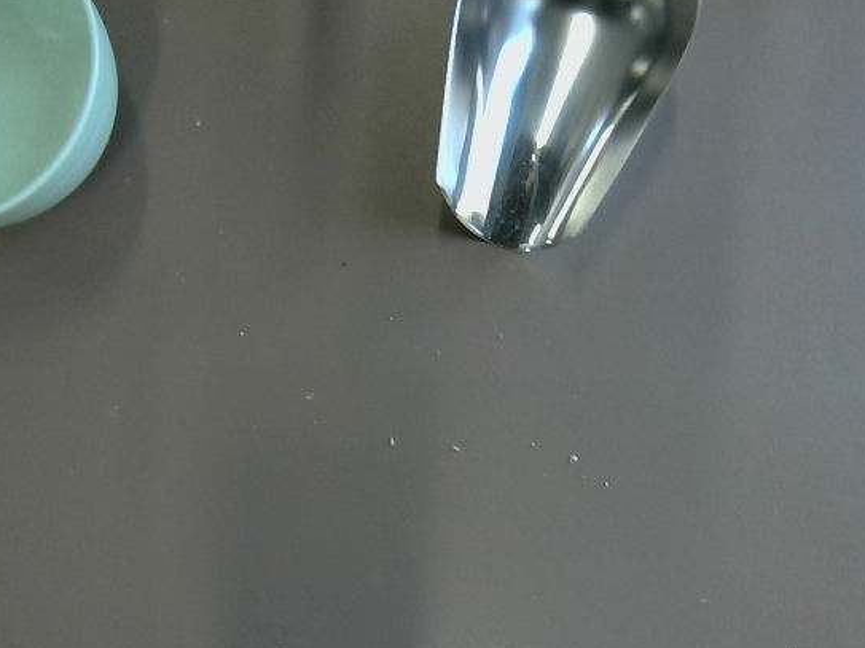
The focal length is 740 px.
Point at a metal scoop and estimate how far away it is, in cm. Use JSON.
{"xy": [566, 53], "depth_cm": 31.4}
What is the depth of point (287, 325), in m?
0.336
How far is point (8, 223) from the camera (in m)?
0.317
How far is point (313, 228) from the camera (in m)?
0.338
